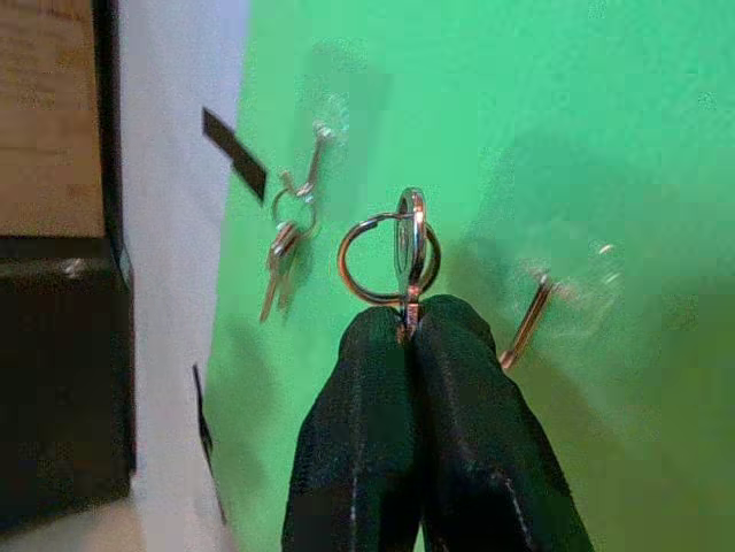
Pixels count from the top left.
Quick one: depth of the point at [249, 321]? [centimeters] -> 25.7 centimeters or so.
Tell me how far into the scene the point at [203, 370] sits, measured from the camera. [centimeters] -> 35.3 centimeters.
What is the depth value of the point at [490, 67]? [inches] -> I'd estimate 4.3 inches.
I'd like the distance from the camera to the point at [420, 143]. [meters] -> Close to 0.131 meters.
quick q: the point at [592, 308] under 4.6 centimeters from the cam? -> no
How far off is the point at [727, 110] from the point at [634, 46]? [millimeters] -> Best guess: 21 millimeters.
